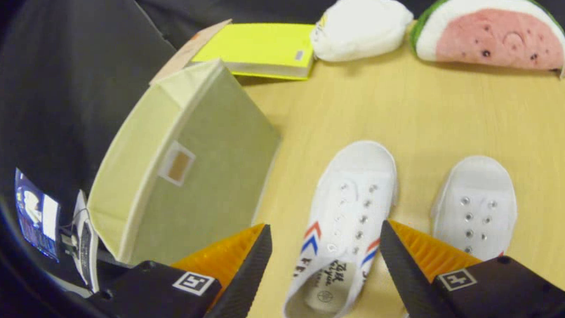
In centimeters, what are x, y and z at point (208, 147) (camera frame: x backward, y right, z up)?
(-23.3, -8.0, 1.3)

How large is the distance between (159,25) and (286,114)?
86.4 cm

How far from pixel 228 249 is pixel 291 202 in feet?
0.60

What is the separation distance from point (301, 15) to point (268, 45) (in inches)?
12.98

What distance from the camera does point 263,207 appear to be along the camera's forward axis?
1.004ft

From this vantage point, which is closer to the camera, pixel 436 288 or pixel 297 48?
pixel 436 288

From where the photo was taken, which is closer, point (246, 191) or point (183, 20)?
point (246, 191)

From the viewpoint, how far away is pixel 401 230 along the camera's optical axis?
0.393 ft

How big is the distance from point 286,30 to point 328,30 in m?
0.15

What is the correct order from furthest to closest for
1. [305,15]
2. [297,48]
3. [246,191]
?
[305,15]
[297,48]
[246,191]

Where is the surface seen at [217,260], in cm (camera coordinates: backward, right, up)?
(-10.2, -3.6, -6.0)

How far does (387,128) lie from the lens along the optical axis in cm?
29.0

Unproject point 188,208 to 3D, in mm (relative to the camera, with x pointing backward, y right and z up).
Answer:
(-214, -98, -59)

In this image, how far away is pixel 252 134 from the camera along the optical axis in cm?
29.3

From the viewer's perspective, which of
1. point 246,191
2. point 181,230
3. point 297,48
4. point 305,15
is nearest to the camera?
point 181,230

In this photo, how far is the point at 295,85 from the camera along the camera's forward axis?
39.2cm

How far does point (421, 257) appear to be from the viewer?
3.42 inches

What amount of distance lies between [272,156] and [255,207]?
0.292 feet

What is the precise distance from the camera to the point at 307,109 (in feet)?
1.16

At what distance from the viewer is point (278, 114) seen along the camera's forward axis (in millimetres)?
368

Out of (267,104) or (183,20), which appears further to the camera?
(183,20)

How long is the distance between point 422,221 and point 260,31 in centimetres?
50.9

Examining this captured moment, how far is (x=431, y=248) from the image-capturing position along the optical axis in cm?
9.2
